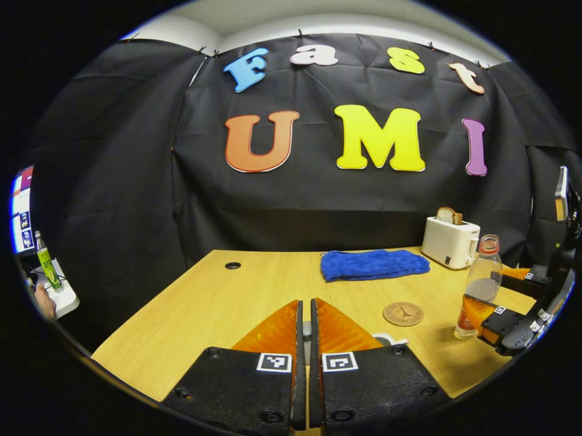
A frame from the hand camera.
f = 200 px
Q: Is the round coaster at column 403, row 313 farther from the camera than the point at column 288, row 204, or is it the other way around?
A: The point at column 288, row 204.
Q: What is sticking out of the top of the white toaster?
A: A slice of bread
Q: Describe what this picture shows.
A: A fisheye view shows a robot gripper with orange fingers over a wooden table holding a blue cloth, a round coaster, a bottle and a toaster, with colorful letters on a black backdrop behind.
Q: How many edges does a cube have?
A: 12 edges
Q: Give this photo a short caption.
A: Gripper at a tabletop with colorful letters behind
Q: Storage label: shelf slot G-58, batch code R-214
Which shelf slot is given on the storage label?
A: G-58
